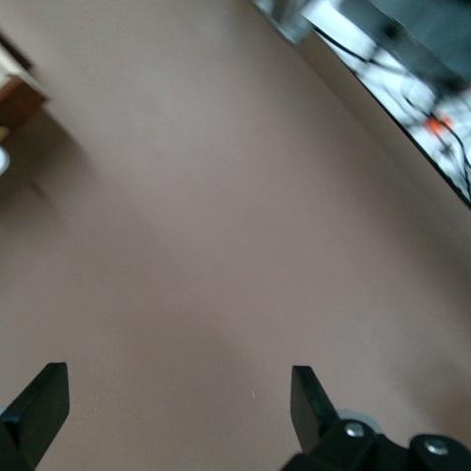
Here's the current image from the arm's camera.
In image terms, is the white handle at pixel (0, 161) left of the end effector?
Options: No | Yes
Yes
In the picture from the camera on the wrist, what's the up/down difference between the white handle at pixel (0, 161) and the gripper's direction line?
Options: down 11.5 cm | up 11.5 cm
up 11.5 cm
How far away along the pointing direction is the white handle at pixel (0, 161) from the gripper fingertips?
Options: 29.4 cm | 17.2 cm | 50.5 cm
29.4 cm
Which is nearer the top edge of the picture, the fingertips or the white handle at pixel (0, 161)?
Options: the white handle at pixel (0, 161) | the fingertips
the white handle at pixel (0, 161)
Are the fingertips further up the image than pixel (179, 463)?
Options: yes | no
yes
